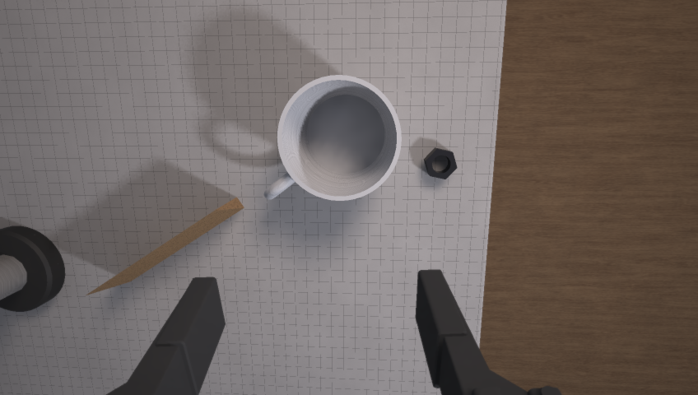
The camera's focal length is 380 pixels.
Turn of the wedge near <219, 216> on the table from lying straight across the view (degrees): 33 degrees
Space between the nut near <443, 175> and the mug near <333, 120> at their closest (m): 0.035m
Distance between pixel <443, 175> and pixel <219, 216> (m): 0.212m
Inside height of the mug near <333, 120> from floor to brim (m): 0.074m
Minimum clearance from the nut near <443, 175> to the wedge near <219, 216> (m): 0.182m
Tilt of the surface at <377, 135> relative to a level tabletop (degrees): 0 degrees
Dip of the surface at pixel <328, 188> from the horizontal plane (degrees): 85 degrees
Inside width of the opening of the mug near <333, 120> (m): 0.087m
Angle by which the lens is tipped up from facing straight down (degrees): 13 degrees
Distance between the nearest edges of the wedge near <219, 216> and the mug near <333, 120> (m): 0.043m
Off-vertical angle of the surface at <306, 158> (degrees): 6 degrees
